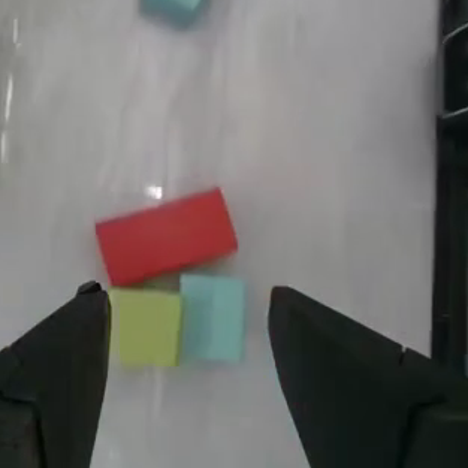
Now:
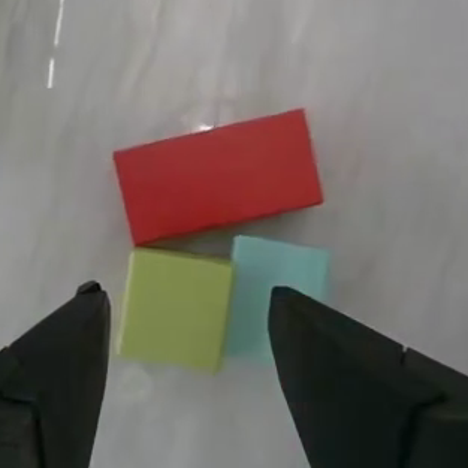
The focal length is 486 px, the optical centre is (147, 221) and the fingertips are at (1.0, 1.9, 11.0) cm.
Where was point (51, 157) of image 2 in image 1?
[48, 231]
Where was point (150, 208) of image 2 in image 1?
[121, 260]
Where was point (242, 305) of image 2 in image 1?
[191, 323]
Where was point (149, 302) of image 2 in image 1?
[126, 324]
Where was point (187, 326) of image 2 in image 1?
[153, 339]
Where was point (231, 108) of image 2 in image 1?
[172, 188]
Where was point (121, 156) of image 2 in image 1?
[100, 226]
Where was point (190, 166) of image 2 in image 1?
[147, 230]
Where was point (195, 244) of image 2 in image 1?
[151, 284]
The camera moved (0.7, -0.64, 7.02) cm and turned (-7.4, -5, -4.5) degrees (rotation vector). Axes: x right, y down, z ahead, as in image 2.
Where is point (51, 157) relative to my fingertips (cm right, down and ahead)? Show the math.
In image 1: (48, 231)
Lens distortion: small
With the camera's turn undone = (48, 231) rotated by (7.4, 5, 4.5) degrees = (93, 162)
Shift in x = 93 - 51 = 42 px
Pixels from centre = 93 - 147 = -54 px
Depth = (focal length * move right - pixels from centre * move ahead) / shift = (486 * 0.7 - (-54) * 7.02) / 42 = (340.2 - (-379.08)) / 42 = 719.28 / 42 = 17.1 cm
Right of the camera = (x - centre x) * depth / focal length = (51 - 147) * 17.1 / 486 = -3.4 cm
Down from the camera = (y - centre y) * depth / focal length = (157 - 221) * 17.1 / 486 = -2.3 cm
From the fingertips = (right, down, depth) - fingertips = (-3.4, -2.3, 17.1) - (1.0, 1.9, 11.0) = (-4.4, -4.2, 6.1) cm
Between the fingers? no
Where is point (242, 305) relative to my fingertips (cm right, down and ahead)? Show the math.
In image 1: (191, 323)
Lens distortion: small
With the camera's turn undone = (191, 323) rotated by (7.4, 5, 4.5) degrees = (227, 264)
Shift in y = 264 - 305 = -41 px
Pixels from centre = 264 - 221 = 43 px
Depth = (focal length * move down - pixels from centre * move ahead) / shift = (486 * (-0.64) - 43 * 7.02) / (-41) = (-311.04 - 301.86) / (-41) = -612.9 / (-41) = 14.9 cm
Right of the camera = (x - centre x) * depth / focal length = (242 - 147) * 14.9 / 486 = 2.9 cm
Down from the camera = (y - centre y) * depth / focal length = (305 - 221) * 14.9 / 486 = 2.6 cm
From the fingertips = (right, down, depth) - fingertips = (2.9, 2.6, 14.9) - (1.0, 1.9, 11.0) = (1.9, 0.7, 3.9) cm
Between the fingers? no
